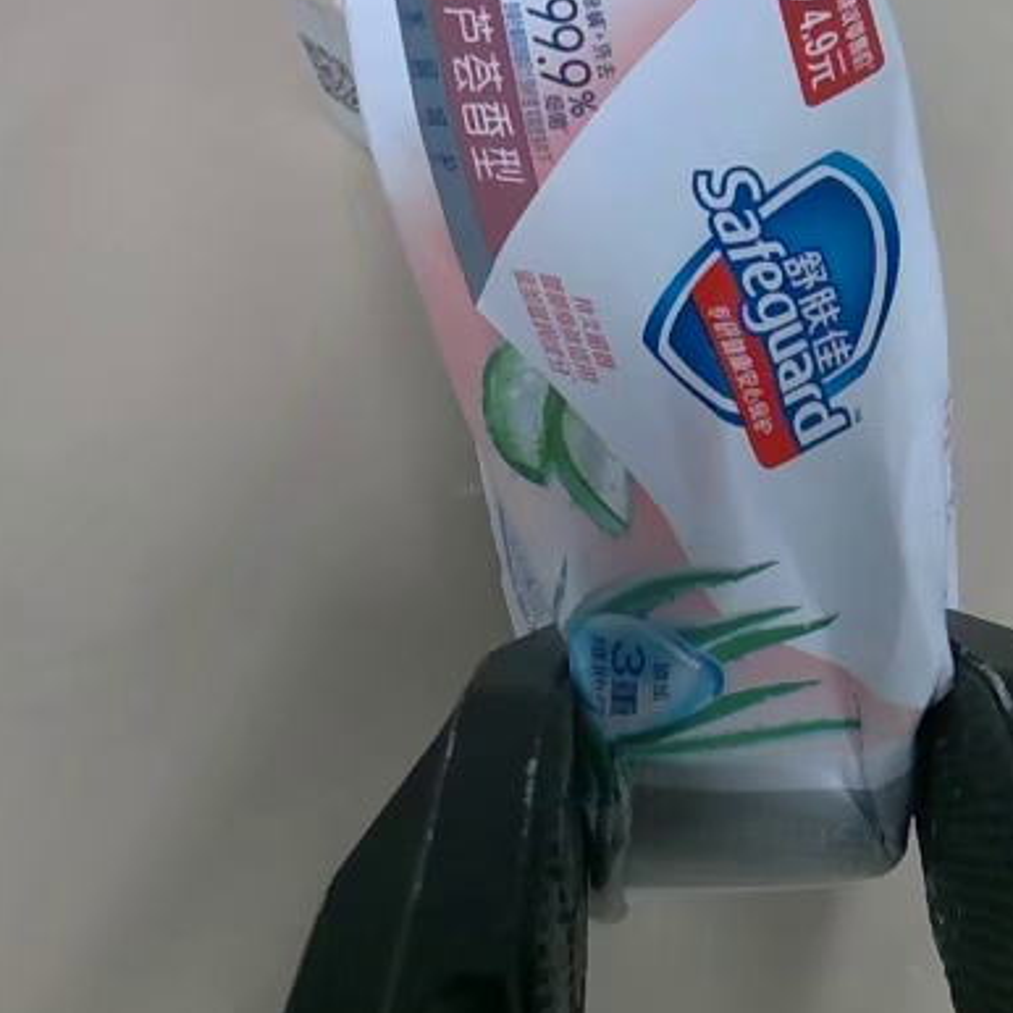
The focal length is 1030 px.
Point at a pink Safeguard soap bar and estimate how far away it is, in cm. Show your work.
Pixel: (639, 119)
Edges: (469, 418), (945, 339)
Span in the image = sqrt((945 - 469)^2 + (418 - 339)^2) = 483 px
Real span ≈ 4.1 cm
Depth = focal length * real span / span in the image = 1030 * 4.1 / 483 = 8.7 cm
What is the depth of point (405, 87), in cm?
9.1
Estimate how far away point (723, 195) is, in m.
0.085
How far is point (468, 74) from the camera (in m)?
0.090
